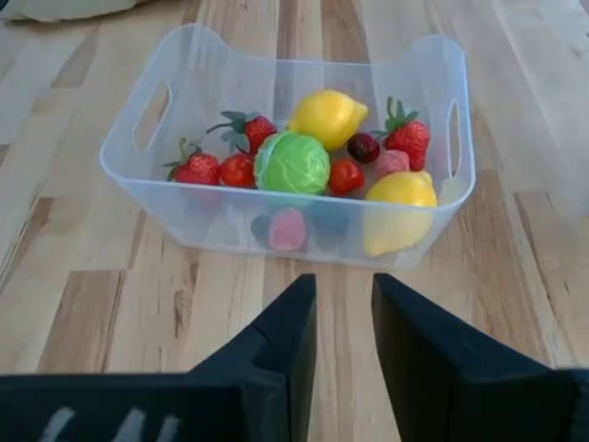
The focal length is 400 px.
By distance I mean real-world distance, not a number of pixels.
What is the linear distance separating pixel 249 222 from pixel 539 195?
20.7 cm

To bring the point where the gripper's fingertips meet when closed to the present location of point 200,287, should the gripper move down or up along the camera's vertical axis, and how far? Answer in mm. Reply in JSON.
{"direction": "down", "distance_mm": 24}

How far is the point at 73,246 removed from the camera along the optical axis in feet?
0.93

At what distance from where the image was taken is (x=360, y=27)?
402 mm

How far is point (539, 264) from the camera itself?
250 mm

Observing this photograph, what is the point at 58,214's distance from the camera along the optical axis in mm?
300

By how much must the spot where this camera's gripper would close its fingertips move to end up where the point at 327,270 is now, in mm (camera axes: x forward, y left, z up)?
(152, -6, -13)

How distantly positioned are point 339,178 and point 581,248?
6.54 inches

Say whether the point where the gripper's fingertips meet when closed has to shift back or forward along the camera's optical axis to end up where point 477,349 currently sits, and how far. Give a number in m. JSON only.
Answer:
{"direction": "back", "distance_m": 0.045}

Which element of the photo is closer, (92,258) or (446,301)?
(446,301)

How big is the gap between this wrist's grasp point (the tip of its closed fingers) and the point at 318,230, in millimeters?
123

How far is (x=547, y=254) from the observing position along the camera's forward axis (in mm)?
254

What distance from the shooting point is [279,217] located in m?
0.22

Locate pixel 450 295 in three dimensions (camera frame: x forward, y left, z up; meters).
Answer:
(0.244, -0.097, -0.046)

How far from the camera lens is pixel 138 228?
11.32 inches

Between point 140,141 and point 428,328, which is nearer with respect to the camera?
point 428,328

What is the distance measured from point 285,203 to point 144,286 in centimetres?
11.9

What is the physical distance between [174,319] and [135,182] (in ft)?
0.29

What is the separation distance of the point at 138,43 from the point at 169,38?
16.0 cm

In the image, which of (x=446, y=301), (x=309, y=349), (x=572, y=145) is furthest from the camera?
(x=572, y=145)

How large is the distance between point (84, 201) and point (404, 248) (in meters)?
0.23

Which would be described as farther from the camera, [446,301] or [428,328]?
[446,301]

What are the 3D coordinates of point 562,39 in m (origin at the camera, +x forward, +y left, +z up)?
(0.371, -0.258, 0.174)

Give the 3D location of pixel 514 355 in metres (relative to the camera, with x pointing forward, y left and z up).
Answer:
(0.062, -0.035, -0.021)

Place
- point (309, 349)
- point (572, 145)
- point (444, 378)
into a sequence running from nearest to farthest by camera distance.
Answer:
point (444, 378), point (309, 349), point (572, 145)

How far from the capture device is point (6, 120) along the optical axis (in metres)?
0.36

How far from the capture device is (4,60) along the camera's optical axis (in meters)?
0.41
